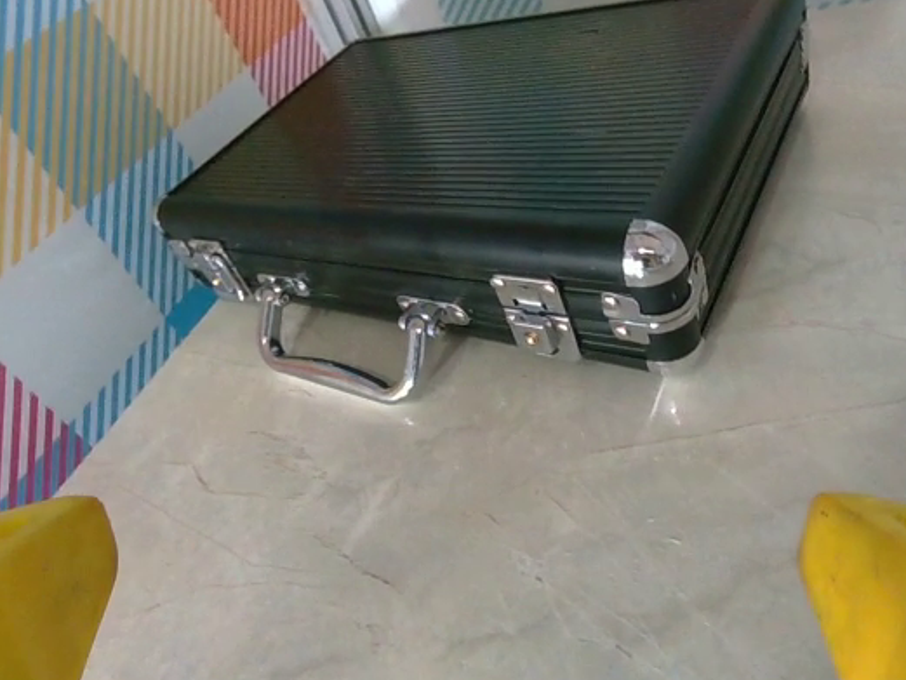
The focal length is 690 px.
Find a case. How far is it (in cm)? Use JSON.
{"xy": [494, 153], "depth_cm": 28.2}
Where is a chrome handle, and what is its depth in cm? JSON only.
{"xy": [338, 376], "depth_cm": 30.1}
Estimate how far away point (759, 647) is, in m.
0.173
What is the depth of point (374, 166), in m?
0.314
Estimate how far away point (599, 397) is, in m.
0.253
